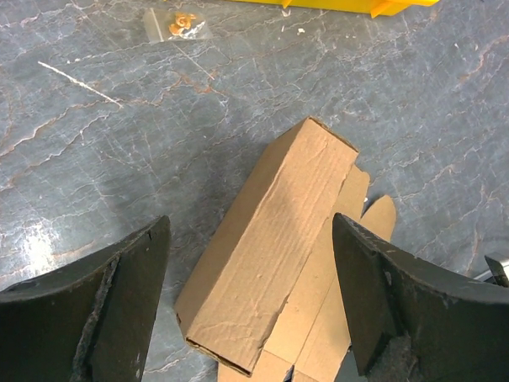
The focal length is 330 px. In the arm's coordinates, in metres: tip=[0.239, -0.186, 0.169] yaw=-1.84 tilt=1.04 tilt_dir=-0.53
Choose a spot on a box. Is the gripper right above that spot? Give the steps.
Box: pixel (234, 297)
Spot straight below the gripper: (180, 223)
Error right in the image ≈ 0.017 m
Error up in the image ≈ -0.047 m
Image right, in the arm's axes = (cos(yaw), sin(yaw)) = (cos(-1.84), sin(-1.84)) = (-0.266, -0.964)
Image up, in the arm's axes = (-sin(yaw), cos(yaw)) = (0.964, -0.266)
Move = error right × image right + error up × image up = 0.017 × (-0.266, -0.964) + (-0.047) × (0.964, -0.266) = (-0.050, -0.004) m
Target = tip + move = (0.239, -0.186) + (-0.050, -0.004) = (0.189, -0.190) m
Length of the move = √((-0.050)² + (-0.004)²) = 0.050 m
Lined up (within 0.02 m)? 0.050 ≥ 0.02, so no
